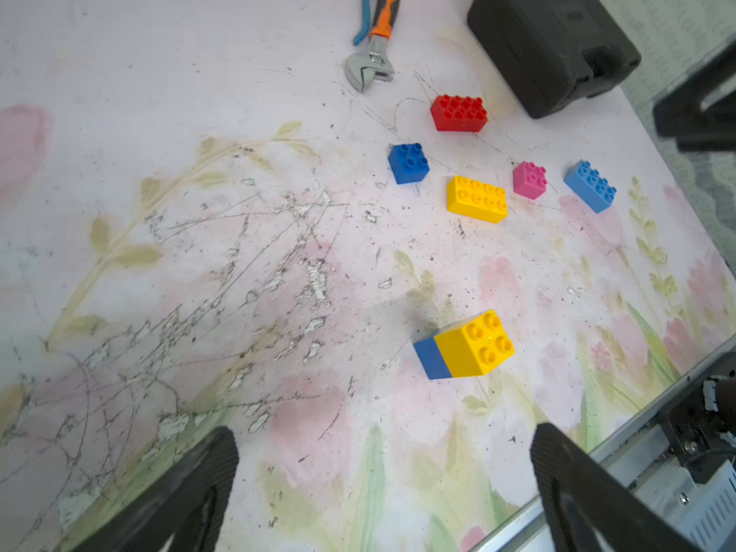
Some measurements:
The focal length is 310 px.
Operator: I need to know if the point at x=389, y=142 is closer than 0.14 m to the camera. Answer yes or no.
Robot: no
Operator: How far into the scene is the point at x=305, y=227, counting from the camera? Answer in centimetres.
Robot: about 27.5 cm
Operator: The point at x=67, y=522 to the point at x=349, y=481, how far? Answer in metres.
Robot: about 0.158 m
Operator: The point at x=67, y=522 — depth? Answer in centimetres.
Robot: about 18.2 cm
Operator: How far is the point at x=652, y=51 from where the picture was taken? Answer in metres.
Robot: about 0.548 m
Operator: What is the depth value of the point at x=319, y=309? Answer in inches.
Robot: about 10.1 in
